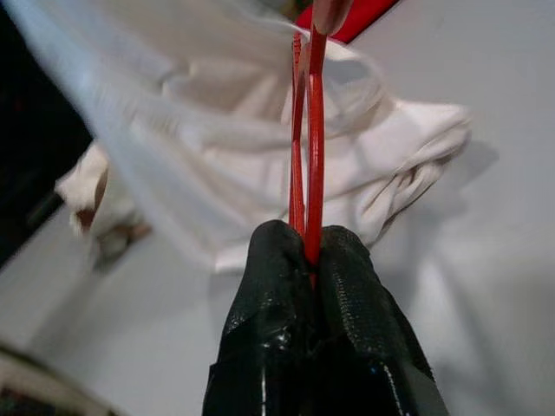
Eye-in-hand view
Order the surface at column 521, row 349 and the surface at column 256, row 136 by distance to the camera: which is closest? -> surface at column 521, row 349
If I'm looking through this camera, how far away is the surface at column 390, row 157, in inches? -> 8
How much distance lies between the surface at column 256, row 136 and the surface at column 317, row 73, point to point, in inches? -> 6
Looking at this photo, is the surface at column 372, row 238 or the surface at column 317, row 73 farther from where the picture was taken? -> surface at column 372, row 238
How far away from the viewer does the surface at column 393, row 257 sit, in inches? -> 8
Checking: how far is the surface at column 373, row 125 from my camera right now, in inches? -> 9
